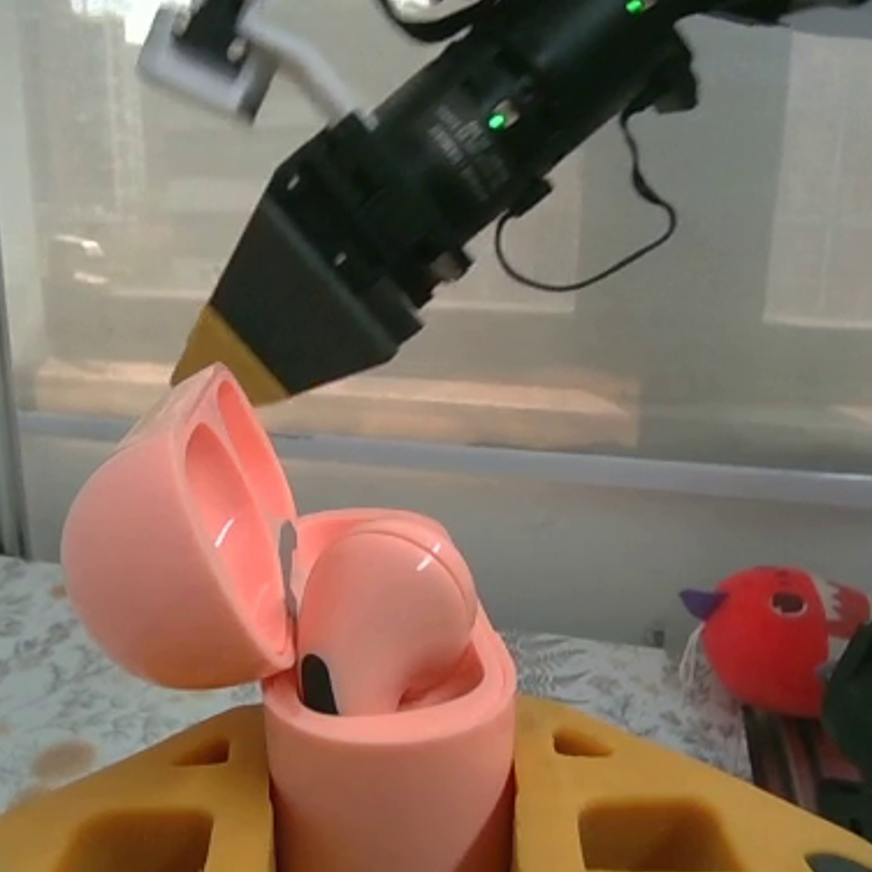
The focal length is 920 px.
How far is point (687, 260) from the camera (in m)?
0.76
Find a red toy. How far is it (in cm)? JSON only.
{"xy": [780, 627], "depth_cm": 59.7}
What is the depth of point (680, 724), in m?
0.62
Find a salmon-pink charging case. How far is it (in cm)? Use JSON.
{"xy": [397, 824], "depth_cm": 6.8}
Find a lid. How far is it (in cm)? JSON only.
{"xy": [165, 536], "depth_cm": 6.5}
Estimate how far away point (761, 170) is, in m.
0.73
